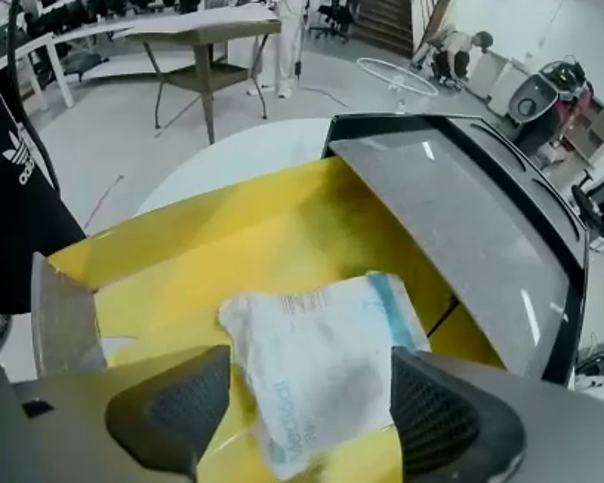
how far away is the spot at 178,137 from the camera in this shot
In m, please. That's 1.279 meters.
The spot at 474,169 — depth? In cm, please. I'd estimate 16.5 centimeters.
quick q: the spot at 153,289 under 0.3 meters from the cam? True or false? true
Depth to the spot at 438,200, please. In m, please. I'd say 0.133 meters.
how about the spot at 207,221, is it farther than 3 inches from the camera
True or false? true
